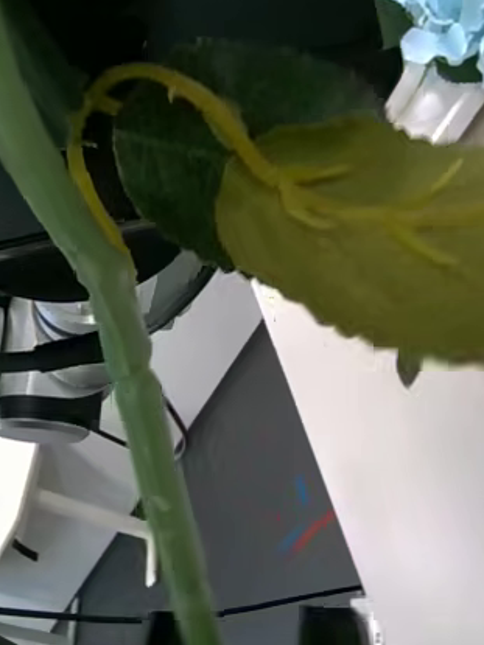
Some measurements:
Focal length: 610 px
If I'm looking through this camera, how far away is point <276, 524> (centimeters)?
About 204.5 cm.
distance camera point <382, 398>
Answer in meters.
The camera is 0.598 m from point <382, 398>.
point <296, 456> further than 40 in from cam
yes
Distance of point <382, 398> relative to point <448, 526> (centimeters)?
Around 16.0 cm.
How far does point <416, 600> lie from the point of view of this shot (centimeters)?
Point <416, 600> sits about 45.9 cm away.
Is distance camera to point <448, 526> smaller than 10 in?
no
